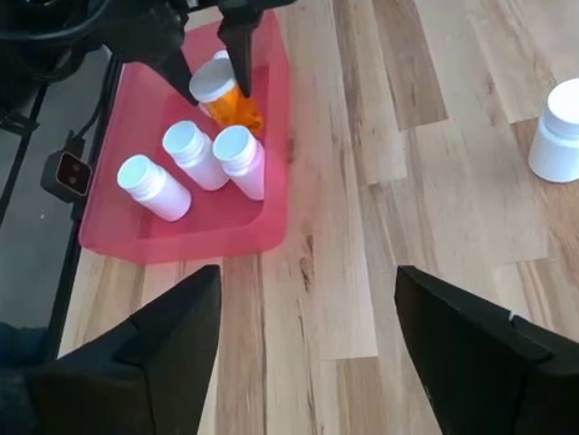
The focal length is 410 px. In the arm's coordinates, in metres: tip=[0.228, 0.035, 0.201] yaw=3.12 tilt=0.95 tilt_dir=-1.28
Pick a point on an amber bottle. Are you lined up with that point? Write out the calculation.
Amber bottle: pixel (228, 105)
Spot straight below the gripper: (413, 381)
Error right in the image ≈ -0.108 m
Error up in the image ≈ 0.214 m
Image right, in the arm's axes = (cos(yaw), sin(yaw)) = (cos(3.12), sin(3.12)) = (-1.000, 0.022)
Image up, in the arm's axes = (-sin(yaw), cos(yaw)) = (-0.022, -1.000)
Move = error right · image right + error up · image up = -0.108 · (-1.000, 0.022) + 0.214 · (-0.022, -1.000) = (0.103, -0.216) m
Target = tip + move = (0.228, 0.035) + (0.103, -0.216) = (0.331, -0.181) m
Distance to move = √(0.103² + (-0.216)²) = 0.239 m
Lined up (within 0.02 m)? 0.239 ≥ 0.02, so no
